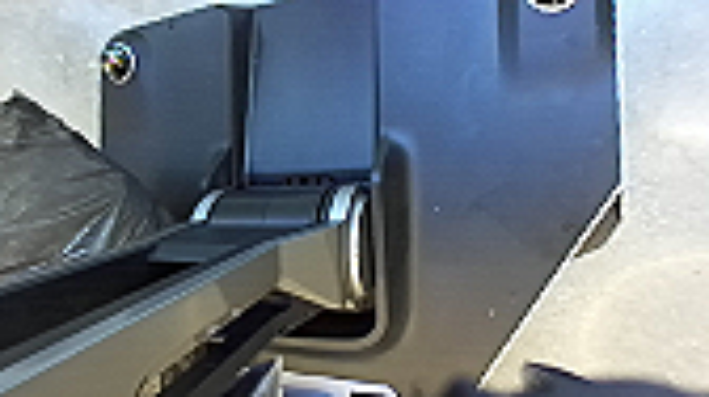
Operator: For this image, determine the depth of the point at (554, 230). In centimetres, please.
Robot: 35.3 cm
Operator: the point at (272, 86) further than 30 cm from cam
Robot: Yes
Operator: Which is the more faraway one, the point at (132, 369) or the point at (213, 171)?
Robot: The point at (213, 171)
